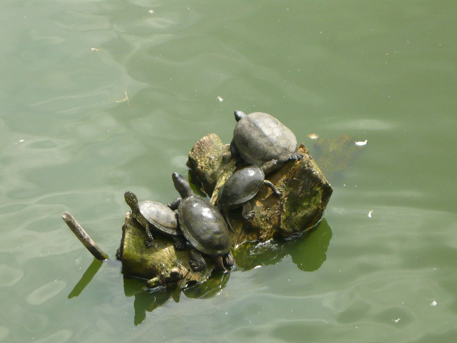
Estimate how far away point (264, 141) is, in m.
4.040
